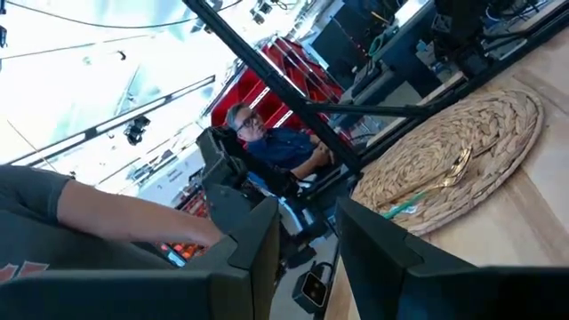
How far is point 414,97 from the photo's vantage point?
1.048 metres

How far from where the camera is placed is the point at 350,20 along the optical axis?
335.9 centimetres

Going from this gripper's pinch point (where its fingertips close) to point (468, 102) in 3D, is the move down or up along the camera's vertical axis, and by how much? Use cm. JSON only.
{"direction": "up", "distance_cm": 13.0}

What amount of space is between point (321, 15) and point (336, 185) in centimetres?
326.7

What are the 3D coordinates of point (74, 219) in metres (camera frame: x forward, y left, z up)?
(0.473, 0.345, -0.098)

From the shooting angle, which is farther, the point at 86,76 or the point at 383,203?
the point at 86,76

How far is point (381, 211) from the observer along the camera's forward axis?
51.5 cm

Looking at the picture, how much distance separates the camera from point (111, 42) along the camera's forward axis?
3160 mm

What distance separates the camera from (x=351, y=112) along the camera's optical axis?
72.8 centimetres

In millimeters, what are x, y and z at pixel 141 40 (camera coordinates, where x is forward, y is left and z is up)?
(3506, 1725, 1468)

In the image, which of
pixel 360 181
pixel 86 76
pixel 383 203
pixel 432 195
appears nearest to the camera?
pixel 432 195

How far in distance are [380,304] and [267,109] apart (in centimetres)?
275.7

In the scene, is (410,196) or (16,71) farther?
(16,71)

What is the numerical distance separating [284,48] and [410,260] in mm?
3384

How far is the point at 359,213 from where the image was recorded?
3.44 inches

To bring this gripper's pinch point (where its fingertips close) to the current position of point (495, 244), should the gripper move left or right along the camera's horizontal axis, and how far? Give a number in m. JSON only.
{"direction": "right", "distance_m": 0.216}

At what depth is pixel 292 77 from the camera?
112.36 inches

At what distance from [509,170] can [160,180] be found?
175.14 inches

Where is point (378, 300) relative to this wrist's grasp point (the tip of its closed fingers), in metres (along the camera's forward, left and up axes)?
(-0.039, -0.013, -0.016)

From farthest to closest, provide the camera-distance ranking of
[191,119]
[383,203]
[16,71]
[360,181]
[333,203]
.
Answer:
[191,119] > [16,71] > [333,203] > [360,181] > [383,203]

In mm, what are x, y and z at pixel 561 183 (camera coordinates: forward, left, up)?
(295, -289, -24)

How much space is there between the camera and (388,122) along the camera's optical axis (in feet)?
2.661

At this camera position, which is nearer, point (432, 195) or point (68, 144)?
point (432, 195)

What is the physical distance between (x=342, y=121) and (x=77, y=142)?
2716 mm

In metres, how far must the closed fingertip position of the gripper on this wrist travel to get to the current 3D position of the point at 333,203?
0.772

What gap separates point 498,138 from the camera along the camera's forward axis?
0.411 meters

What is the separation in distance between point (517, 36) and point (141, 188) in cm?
454.9
